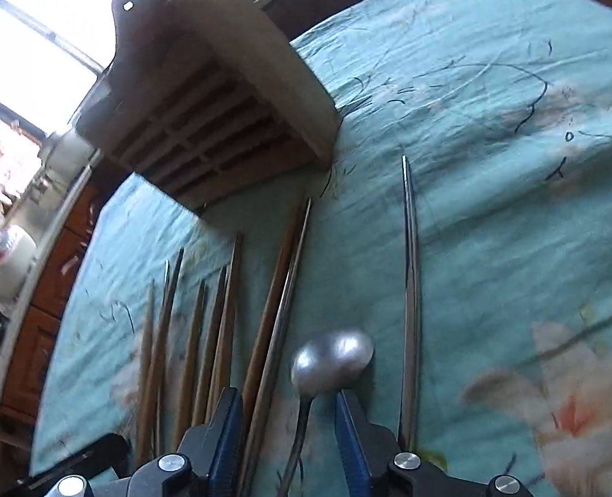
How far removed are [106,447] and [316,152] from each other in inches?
8.25

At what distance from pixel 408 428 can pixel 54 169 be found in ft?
6.644

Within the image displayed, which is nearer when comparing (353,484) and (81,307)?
(353,484)

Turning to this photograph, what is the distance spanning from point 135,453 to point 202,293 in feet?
0.376

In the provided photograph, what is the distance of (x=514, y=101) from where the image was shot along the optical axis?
0.144 meters

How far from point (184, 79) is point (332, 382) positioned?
16.8 centimetres

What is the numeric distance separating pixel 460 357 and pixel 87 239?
4.591 ft

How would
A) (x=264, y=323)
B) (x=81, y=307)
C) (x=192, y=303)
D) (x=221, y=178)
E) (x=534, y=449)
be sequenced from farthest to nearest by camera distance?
1. (x=81, y=307)
2. (x=221, y=178)
3. (x=192, y=303)
4. (x=264, y=323)
5. (x=534, y=449)

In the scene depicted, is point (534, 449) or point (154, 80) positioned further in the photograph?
point (154, 80)

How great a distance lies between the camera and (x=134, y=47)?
0.149 m

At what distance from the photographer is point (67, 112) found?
1728 mm

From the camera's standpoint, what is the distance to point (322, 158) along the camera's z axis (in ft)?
0.671

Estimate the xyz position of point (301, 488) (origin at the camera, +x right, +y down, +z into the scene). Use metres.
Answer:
(-0.001, 0.089, 0.105)

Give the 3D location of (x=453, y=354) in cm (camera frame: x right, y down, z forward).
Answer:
(5.0, 3.4, 10.4)

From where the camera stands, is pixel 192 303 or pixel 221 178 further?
pixel 221 178

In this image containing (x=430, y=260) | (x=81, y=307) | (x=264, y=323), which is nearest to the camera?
(x=430, y=260)

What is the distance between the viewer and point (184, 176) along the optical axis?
24.3cm

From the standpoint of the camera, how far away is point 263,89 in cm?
17.1

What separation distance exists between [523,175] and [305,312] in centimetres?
11.5

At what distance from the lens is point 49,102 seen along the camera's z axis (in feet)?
5.366

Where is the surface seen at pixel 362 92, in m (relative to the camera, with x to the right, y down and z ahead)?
(0.042, -0.117, 0.235)

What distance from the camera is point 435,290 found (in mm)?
121

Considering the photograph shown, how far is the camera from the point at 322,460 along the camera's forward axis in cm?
10.8
